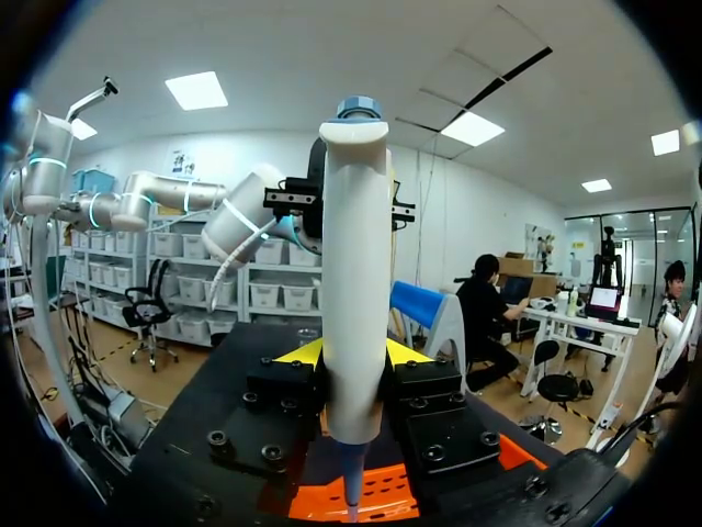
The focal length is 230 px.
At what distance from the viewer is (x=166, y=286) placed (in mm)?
1767

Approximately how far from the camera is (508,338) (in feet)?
7.948

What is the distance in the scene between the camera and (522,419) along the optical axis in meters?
1.003

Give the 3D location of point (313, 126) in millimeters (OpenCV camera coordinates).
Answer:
(-523, -1599, 2512)

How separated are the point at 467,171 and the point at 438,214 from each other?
996 millimetres

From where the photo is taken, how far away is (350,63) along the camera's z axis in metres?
1.406

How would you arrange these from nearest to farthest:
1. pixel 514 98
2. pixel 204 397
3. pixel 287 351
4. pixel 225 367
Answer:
pixel 204 397, pixel 225 367, pixel 287 351, pixel 514 98

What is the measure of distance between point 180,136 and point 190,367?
9.494ft

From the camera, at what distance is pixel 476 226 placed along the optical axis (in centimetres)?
320.2

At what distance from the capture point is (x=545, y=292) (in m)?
2.479

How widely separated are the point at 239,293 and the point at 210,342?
0.633 m

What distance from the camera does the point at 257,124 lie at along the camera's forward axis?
7.729 ft

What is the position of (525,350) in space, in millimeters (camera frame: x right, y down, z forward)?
(2178, 1205, 2186)

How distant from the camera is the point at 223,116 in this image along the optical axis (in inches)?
81.44

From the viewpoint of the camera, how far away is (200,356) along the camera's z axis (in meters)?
1.763

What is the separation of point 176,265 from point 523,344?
178.41 inches

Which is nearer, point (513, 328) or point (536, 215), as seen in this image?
point (513, 328)

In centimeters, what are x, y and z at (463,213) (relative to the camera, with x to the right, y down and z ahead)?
(160.0, -63.7, 314.1)

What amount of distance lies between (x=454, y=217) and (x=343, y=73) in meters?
2.414

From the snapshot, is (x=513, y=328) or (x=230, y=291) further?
(x=513, y=328)

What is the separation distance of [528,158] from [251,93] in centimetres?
365.3

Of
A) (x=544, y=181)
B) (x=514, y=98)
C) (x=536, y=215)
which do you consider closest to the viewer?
(x=514, y=98)

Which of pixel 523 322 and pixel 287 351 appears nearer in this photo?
pixel 287 351
